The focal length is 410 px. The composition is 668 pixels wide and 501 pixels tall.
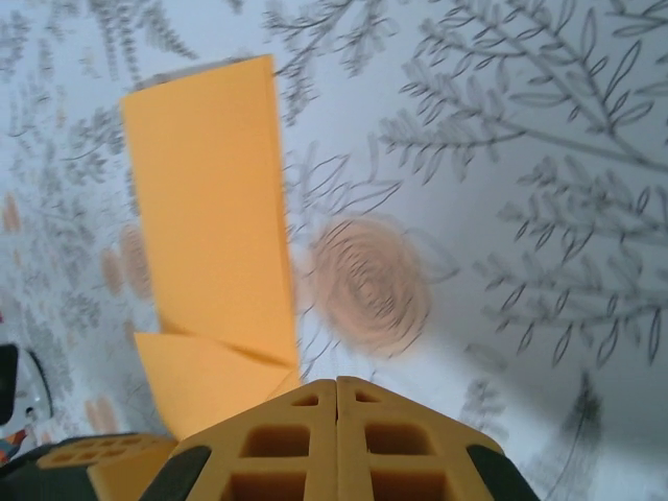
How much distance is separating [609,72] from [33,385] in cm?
54.0

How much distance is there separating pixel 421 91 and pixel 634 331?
0.063 metres

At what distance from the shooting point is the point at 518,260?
85mm

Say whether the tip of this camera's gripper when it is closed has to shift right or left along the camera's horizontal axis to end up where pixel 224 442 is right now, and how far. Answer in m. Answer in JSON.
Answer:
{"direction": "left", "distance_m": 0.018}

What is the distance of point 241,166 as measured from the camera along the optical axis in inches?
5.39

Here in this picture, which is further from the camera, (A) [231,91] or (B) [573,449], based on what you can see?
(A) [231,91]

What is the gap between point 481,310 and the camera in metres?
0.092

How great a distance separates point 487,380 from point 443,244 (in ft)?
0.108

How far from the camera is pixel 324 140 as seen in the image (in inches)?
4.44

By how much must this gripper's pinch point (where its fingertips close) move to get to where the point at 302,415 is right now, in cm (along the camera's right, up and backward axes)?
(-0.6, 0.4, 2.0)

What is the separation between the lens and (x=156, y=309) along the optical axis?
0.667ft

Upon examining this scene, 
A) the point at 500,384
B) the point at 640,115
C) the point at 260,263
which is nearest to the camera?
the point at 640,115

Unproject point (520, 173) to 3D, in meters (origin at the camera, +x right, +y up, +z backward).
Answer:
(0.037, 0.015, -0.081)

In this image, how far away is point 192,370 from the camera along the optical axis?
0.623 ft

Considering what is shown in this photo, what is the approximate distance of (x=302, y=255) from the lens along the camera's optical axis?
128 millimetres

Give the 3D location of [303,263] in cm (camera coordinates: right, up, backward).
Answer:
(-1.0, -0.4, -12.8)

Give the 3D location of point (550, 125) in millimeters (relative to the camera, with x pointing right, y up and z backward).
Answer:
(40, 23, -76)

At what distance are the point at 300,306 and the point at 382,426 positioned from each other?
6.6cm

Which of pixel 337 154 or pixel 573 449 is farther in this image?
pixel 337 154

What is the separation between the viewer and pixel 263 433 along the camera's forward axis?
7.2 cm

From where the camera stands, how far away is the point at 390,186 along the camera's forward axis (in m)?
0.101

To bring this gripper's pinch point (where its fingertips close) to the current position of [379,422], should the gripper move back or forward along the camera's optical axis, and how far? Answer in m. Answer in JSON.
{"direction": "back", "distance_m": 0.022}

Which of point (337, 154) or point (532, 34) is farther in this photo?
point (337, 154)

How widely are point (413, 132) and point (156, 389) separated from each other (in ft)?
0.667

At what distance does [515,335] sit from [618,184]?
36 millimetres

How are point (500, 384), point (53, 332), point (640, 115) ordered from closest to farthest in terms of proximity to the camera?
point (640, 115) < point (500, 384) < point (53, 332)

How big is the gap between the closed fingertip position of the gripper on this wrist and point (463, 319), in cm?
3.4
